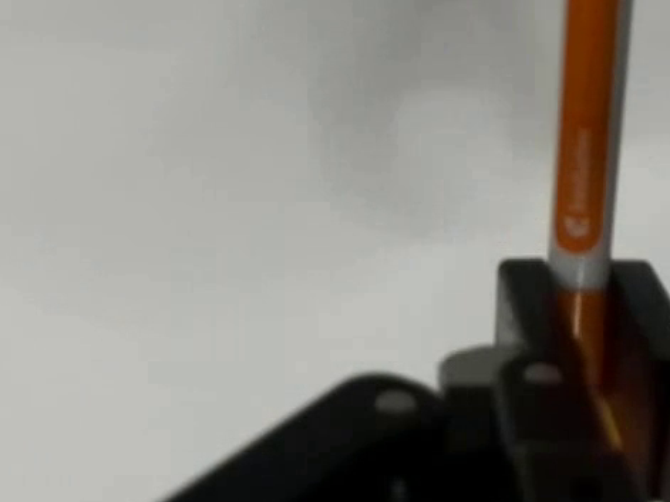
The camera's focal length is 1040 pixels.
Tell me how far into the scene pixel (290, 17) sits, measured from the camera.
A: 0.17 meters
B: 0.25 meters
B
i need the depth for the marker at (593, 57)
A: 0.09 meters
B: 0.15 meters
B
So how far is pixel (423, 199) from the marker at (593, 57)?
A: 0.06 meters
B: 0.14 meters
B
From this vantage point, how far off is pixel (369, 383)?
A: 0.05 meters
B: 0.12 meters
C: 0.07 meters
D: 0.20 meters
B
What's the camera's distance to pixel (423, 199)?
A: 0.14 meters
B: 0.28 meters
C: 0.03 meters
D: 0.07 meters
B
